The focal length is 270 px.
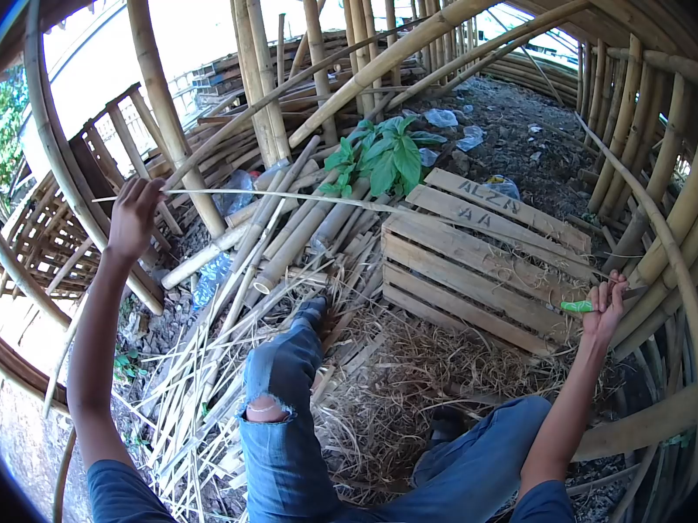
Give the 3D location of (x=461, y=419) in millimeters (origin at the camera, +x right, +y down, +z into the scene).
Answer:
(332, 480, 651)

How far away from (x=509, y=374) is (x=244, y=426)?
733mm

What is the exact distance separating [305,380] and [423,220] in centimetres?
49.9

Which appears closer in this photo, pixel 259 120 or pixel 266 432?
pixel 266 432

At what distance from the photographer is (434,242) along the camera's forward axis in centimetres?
64.5

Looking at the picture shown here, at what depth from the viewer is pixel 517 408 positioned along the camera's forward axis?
13.88 inches

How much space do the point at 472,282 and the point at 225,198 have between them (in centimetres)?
143.4

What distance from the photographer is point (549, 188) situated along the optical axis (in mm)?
1303

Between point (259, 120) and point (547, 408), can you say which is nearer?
point (547, 408)

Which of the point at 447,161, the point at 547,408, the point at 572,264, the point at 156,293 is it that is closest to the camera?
the point at 547,408

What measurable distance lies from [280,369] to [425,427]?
510mm

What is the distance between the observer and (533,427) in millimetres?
302

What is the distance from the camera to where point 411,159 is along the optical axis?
1.053m

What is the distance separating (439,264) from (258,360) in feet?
1.572

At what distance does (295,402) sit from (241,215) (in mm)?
1030

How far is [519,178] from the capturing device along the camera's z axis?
1.367 metres

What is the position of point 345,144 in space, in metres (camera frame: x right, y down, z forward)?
(-0.018, -0.581, 1.244)

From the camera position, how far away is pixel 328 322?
931 millimetres

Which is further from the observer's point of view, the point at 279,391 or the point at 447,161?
the point at 447,161

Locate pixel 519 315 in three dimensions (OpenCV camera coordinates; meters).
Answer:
(0.430, 0.142, 0.568)

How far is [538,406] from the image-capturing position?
32.6cm

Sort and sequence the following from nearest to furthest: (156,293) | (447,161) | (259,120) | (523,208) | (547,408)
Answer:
1. (547,408)
2. (523,208)
3. (156,293)
4. (259,120)
5. (447,161)

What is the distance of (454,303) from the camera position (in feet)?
2.381
